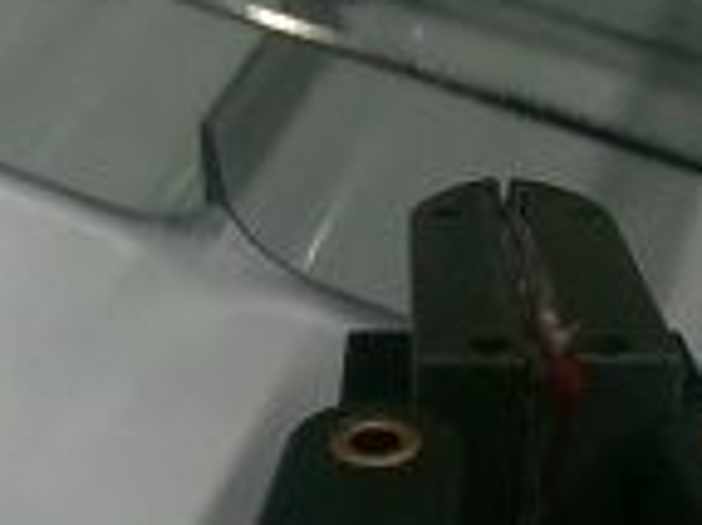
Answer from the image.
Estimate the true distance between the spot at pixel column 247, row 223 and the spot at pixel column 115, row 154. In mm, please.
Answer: They're about 18 mm apart.
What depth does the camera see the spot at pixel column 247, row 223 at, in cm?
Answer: Its depth is about 13.2 cm.
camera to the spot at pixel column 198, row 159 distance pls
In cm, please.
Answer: Approximately 12.6 cm.
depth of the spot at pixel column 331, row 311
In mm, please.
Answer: The spot at pixel column 331, row 311 sits about 134 mm away.
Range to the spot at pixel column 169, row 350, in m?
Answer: The depth is 0.132 m.
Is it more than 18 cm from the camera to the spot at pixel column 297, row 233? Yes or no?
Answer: no
